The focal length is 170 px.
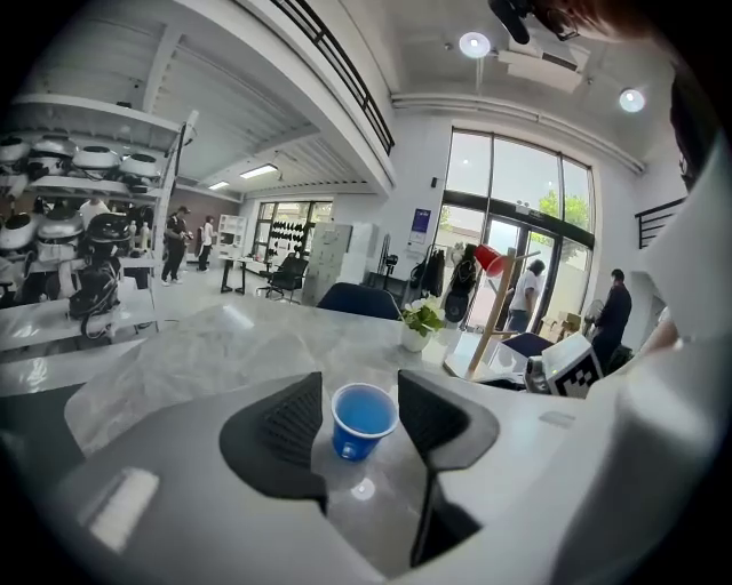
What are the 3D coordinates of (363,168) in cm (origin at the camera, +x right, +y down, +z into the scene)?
(4.2, -192.6, 242.1)

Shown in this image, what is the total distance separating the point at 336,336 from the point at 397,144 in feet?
14.719

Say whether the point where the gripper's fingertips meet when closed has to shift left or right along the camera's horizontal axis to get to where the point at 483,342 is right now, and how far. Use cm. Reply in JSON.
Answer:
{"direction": "right", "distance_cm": 30.9}

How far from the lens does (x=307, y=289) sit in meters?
3.834

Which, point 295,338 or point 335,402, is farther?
point 295,338

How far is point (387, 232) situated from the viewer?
3.465m

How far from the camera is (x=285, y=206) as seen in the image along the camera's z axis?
189.38 inches

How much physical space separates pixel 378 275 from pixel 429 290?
102.5 centimetres

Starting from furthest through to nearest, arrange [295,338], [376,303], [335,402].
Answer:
[376,303]
[295,338]
[335,402]

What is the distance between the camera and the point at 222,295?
9.538 feet

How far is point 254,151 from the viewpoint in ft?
7.400

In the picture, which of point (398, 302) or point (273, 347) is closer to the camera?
point (273, 347)

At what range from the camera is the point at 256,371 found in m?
0.263

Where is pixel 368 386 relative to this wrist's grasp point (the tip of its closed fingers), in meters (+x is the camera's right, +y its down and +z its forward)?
(0.002, 0.066, 0.084)

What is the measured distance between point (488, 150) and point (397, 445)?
5003 mm

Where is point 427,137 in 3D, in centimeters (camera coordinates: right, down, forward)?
(147.9, -337.2, 295.6)

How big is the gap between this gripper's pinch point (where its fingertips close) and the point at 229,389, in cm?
25.1

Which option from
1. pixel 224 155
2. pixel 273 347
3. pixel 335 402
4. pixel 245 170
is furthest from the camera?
pixel 245 170

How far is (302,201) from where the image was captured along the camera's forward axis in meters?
4.573

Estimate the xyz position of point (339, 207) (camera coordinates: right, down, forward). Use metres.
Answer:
(-0.510, -1.958, 3.878)

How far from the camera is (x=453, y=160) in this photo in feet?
9.894

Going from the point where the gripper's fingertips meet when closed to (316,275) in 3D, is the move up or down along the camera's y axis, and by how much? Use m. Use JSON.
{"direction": "up", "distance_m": 0.344}

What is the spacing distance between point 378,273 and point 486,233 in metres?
2.392

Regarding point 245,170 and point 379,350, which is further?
point 245,170

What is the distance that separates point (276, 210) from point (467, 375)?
602.9 cm

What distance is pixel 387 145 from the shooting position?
307.1 cm

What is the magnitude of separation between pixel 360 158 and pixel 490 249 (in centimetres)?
250.0
